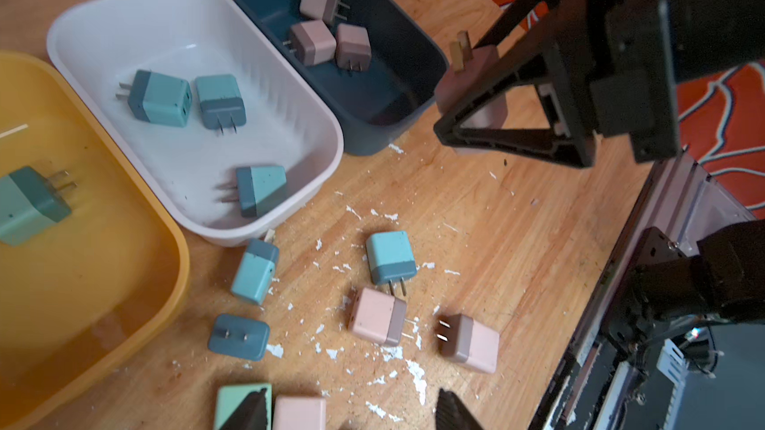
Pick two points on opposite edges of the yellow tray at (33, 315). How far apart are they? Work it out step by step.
Real size: about 23.1 cm
Opposite edges: (52, 68), (52, 409)
Size in the image = 409 - 68 = 341 px
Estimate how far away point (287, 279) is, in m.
0.288
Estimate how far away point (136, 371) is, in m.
0.237
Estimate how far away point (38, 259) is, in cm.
24.3
